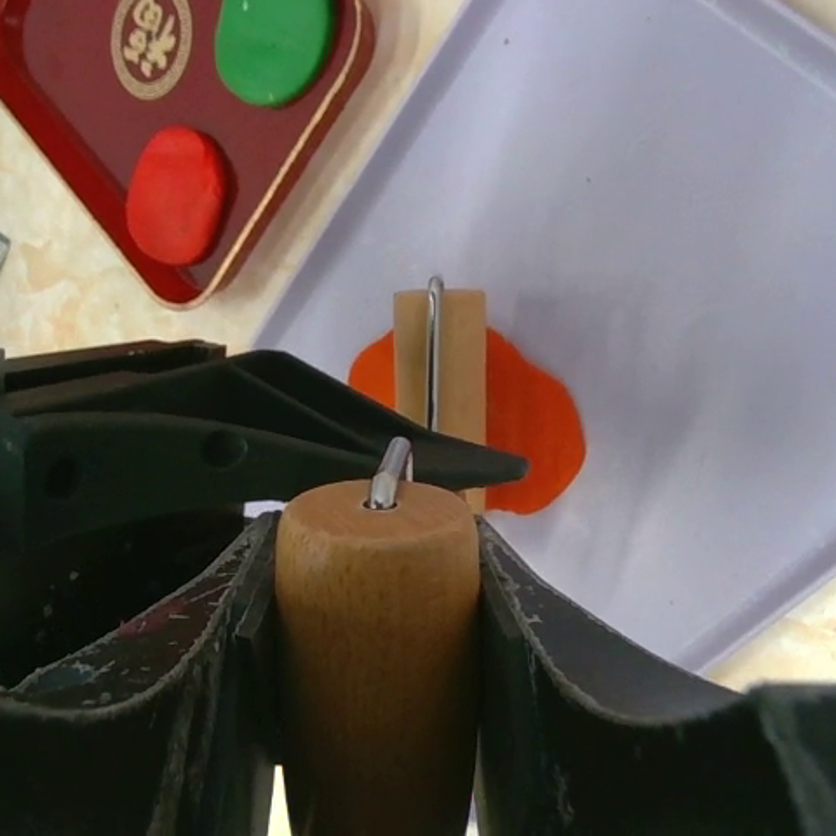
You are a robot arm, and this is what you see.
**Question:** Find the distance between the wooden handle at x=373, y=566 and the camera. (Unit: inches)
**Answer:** The wooden handle at x=373, y=566 sits about 3.9 inches away.

